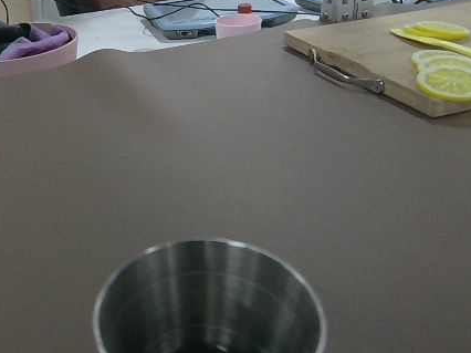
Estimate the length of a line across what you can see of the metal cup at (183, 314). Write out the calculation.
Actual size ≈ 8.4 cm
Opposite edges: (94, 314), (323, 314)
Size in the image = 323 − 94 = 229 px
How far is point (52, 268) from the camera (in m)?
0.294
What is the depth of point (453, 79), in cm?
44.5
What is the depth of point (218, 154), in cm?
40.2
